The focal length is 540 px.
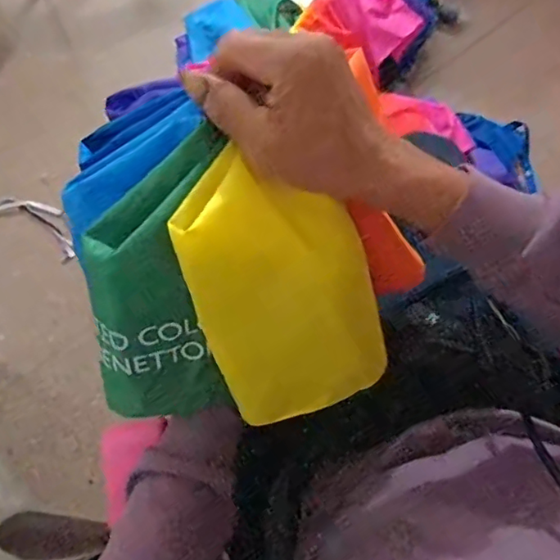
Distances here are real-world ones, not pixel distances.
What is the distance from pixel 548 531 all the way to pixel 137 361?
0.27 metres

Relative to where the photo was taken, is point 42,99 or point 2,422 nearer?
point 2,422

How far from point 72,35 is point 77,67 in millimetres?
83

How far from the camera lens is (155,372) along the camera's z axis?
1.231 feet

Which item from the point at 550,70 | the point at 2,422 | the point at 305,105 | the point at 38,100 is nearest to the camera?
the point at 305,105

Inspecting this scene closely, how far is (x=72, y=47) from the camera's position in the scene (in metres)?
1.47

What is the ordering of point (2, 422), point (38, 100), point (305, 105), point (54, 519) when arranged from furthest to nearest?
1. point (38, 100)
2. point (2, 422)
3. point (54, 519)
4. point (305, 105)

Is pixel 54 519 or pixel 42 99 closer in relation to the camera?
pixel 54 519

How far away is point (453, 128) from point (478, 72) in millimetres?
315

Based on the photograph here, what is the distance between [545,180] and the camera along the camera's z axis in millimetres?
1403

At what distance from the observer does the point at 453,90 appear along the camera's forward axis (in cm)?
134.0

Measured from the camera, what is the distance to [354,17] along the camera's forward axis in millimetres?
1162

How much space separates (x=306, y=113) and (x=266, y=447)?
10.03 inches

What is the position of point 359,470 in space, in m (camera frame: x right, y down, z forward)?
(0.063, 0.149, 0.424)

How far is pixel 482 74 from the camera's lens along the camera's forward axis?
50.86 inches

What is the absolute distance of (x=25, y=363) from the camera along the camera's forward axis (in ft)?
3.30

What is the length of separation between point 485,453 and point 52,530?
55.2cm

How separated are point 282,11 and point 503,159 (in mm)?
609

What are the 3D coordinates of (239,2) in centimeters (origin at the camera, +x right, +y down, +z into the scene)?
(-9.6, -66.1, 128.3)

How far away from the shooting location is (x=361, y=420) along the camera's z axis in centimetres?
43.5

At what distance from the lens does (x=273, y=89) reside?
0.31 metres

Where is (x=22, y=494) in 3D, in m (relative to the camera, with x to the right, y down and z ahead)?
(-0.329, 0.274, 0.690)
